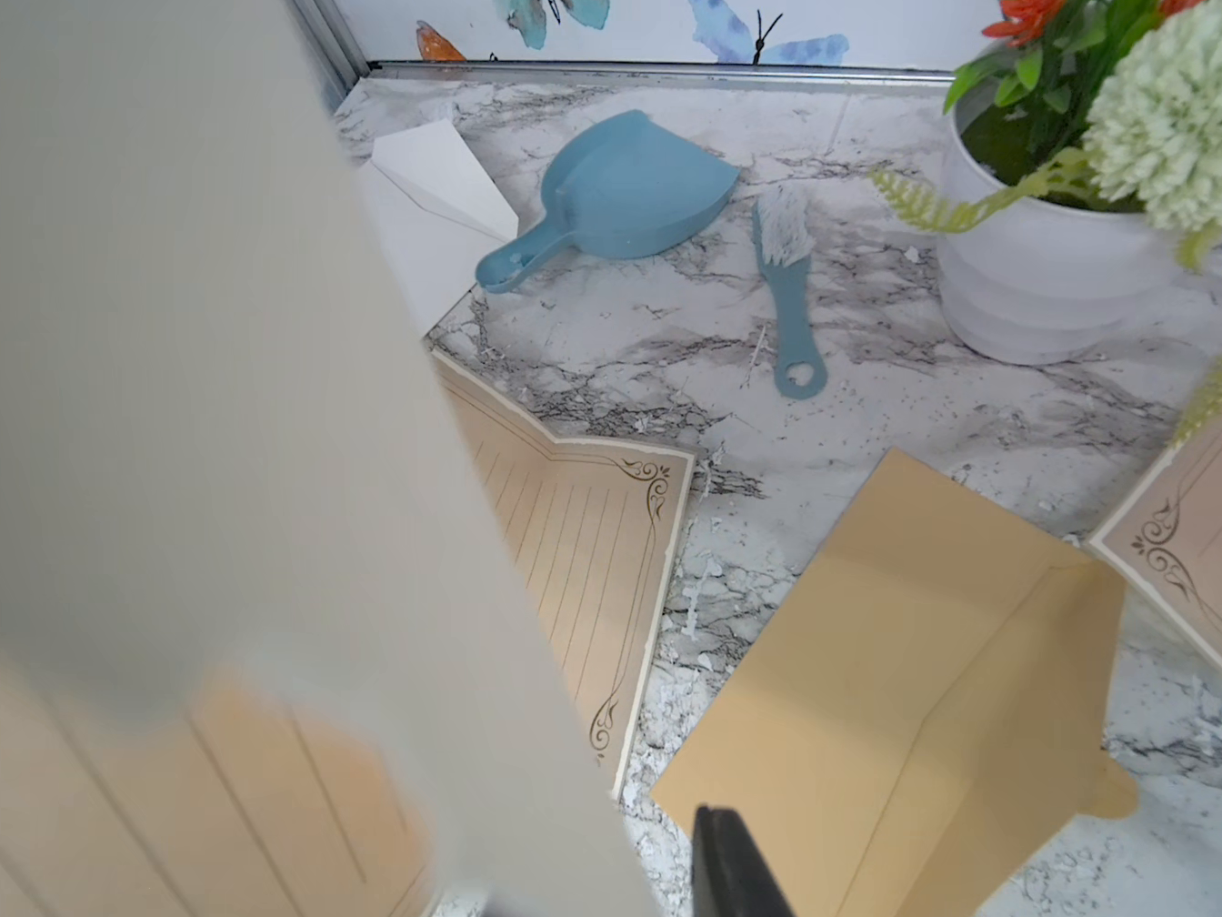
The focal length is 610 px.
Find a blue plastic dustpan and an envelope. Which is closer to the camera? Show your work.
Blue plastic dustpan: pixel (633, 187), depth: about 47.0 cm
Envelope: pixel (899, 733), depth: about 28.6 cm
Depths: 28.6 < 47.0
Closer: envelope
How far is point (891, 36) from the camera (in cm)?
46.4
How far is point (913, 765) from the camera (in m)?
0.28
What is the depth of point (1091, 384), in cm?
33.5
